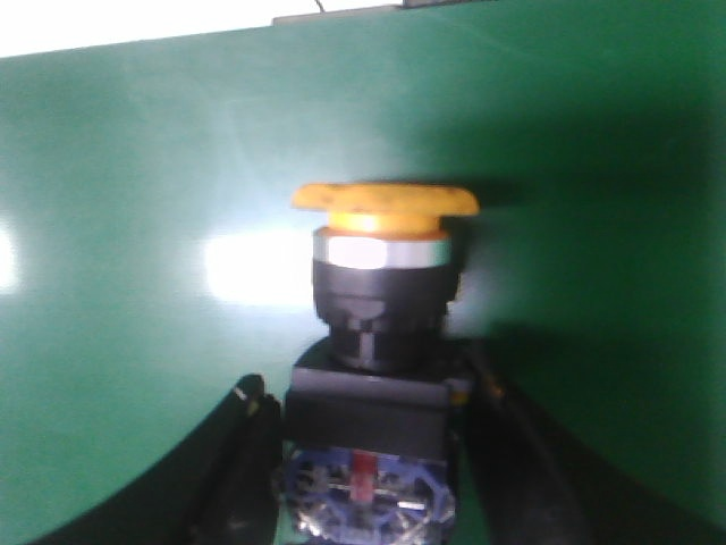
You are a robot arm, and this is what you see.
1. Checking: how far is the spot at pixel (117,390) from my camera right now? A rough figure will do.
0.16m.
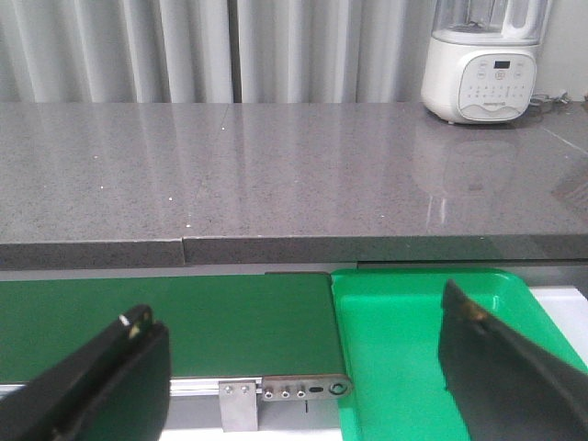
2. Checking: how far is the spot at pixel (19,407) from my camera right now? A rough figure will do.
0.07m.
